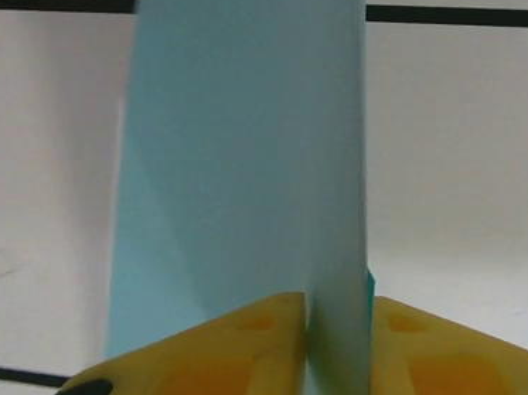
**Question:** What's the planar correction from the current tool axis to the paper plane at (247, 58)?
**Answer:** Left by 1.9 cm / up by 2.5 cm.

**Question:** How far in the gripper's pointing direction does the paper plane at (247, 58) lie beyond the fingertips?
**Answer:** Approximately 5.8 cm.

